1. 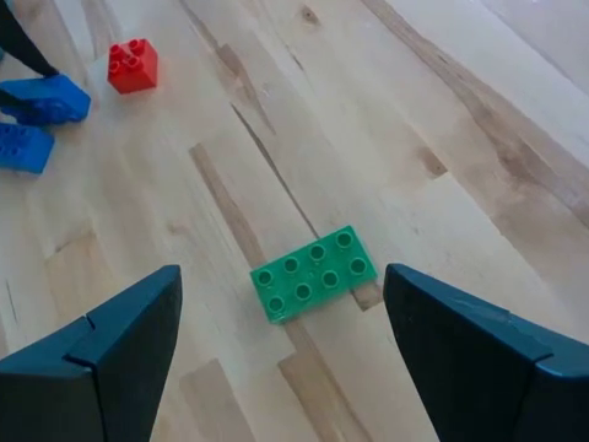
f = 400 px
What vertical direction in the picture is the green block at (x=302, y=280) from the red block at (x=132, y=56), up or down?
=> down
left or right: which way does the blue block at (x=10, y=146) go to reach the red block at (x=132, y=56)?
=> right
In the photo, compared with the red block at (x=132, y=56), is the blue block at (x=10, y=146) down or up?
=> down
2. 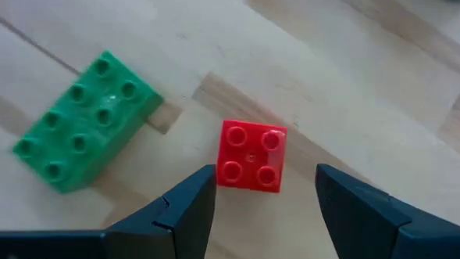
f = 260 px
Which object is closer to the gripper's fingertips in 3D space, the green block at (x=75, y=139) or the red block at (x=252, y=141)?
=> the red block
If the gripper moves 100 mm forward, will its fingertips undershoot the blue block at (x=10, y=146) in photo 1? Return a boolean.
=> true
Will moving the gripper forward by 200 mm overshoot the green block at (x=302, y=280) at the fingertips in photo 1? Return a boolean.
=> true
